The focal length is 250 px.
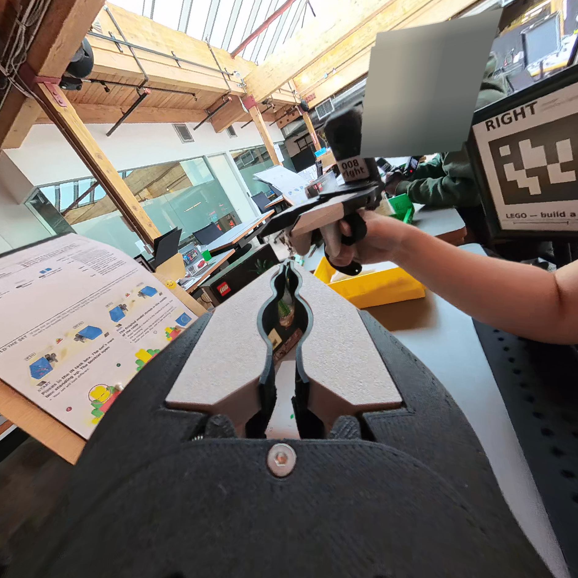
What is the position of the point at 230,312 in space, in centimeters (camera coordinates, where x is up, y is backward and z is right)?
(-0.9, -9.6, -2.3)

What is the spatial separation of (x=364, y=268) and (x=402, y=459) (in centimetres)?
66.5

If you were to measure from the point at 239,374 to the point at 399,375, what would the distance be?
0.152 ft

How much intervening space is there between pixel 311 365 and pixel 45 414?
1.612ft

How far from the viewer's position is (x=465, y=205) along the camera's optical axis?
88.2 centimetres

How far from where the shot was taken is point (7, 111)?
8.805 ft

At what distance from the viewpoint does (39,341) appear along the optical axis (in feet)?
1.29

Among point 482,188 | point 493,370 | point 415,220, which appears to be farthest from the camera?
point 415,220

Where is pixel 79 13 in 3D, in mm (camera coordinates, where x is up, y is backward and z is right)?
(2247, -1994, -1702)

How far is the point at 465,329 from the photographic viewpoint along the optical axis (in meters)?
0.47

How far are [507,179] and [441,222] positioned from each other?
0.31 meters

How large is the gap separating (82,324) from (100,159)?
3254mm

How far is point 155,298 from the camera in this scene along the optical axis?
0.55 metres

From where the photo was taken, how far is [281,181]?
154.2 cm

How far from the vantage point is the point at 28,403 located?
35.9cm

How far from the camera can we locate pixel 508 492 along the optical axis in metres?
0.27

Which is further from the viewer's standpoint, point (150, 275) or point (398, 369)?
point (150, 275)

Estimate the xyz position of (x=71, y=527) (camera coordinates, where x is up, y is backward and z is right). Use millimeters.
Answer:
(-43, -45, -39)

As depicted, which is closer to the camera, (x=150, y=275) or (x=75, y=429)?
(x=75, y=429)

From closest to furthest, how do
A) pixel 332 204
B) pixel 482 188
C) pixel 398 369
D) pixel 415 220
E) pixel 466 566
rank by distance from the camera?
pixel 466 566 < pixel 398 369 < pixel 332 204 < pixel 482 188 < pixel 415 220

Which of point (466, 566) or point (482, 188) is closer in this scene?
point (466, 566)

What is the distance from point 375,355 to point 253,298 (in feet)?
0.17

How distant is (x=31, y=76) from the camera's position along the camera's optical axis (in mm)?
2365
